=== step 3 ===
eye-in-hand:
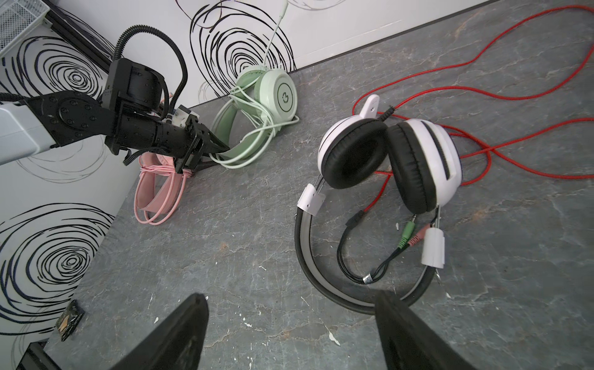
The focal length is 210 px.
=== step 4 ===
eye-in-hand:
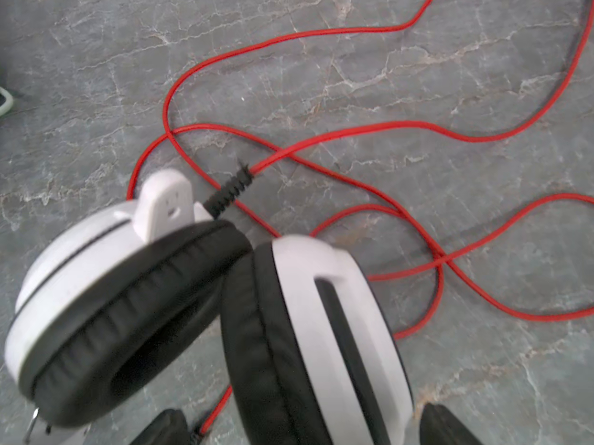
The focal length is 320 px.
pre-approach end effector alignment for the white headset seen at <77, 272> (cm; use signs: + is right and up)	[-7.2, +3.1]
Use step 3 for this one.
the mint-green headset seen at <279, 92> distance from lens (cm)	40.5
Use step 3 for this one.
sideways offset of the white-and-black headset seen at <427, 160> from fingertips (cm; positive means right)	+13.1
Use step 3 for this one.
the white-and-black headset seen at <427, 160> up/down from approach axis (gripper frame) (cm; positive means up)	+1.8
